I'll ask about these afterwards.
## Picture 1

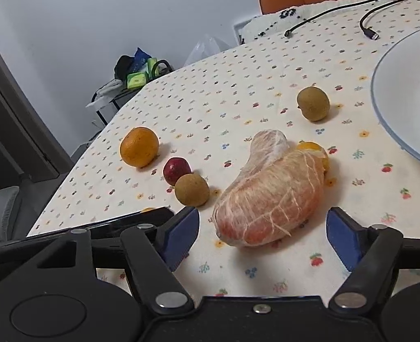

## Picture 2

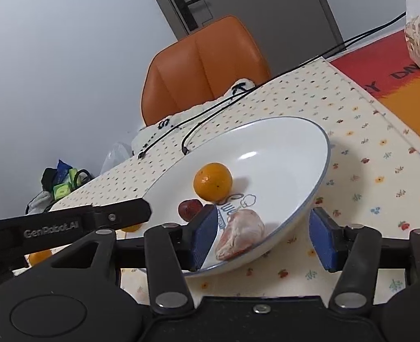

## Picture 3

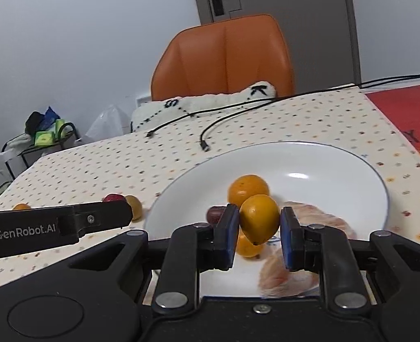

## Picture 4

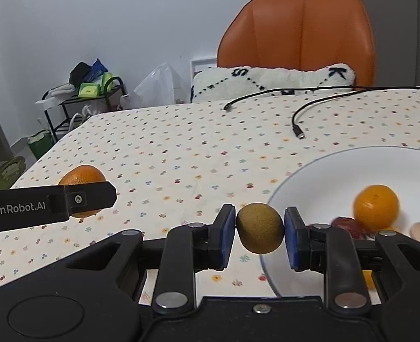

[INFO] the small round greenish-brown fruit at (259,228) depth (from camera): 5 inches.
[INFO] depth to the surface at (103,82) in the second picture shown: 70 inches.
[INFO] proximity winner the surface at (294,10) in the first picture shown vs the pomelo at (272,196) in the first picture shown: The pomelo at (272,196) in the first picture shown.
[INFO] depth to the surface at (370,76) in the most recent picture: 25 inches.
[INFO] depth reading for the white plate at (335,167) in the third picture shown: 11 inches.
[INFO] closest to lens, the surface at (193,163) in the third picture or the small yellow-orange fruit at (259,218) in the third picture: The small yellow-orange fruit at (259,218) in the third picture.
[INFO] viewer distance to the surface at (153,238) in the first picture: 4 inches.
